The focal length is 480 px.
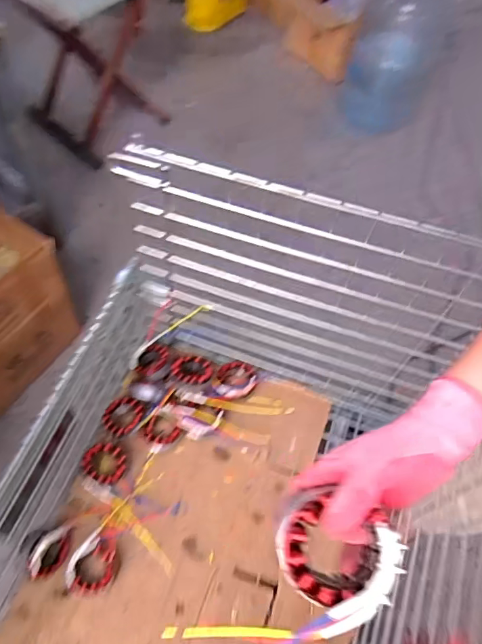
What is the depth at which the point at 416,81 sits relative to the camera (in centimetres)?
162.0

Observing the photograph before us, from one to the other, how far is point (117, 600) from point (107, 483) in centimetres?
21.3

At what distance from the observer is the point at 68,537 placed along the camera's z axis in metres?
0.789

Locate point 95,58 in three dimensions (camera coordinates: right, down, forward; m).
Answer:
(-0.453, -0.786, 1.570)

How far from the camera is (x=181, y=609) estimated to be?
2.630ft

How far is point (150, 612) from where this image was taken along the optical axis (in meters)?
0.790

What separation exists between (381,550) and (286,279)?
0.515 meters

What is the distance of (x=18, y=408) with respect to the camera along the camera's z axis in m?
1.131

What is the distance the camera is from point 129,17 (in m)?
1.401

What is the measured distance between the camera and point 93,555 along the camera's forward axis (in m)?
0.797

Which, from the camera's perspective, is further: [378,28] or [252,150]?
[252,150]

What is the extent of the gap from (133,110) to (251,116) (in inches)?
15.72

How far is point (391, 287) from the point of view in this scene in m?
0.753

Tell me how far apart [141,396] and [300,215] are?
458mm

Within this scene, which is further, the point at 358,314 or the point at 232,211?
the point at 358,314

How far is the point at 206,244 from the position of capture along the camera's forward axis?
802mm

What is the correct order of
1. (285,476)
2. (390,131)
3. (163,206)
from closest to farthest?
(163,206)
(285,476)
(390,131)

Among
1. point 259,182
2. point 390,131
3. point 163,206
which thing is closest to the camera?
point 259,182

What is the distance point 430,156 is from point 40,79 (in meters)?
1.263

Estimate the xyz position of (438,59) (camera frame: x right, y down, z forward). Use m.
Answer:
(0.616, -0.810, 1.742)

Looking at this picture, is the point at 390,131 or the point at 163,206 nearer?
the point at 163,206

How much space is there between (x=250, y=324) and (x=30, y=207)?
0.759 m

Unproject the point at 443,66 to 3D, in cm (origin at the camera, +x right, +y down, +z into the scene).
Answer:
(64.9, -80.9, 179.0)
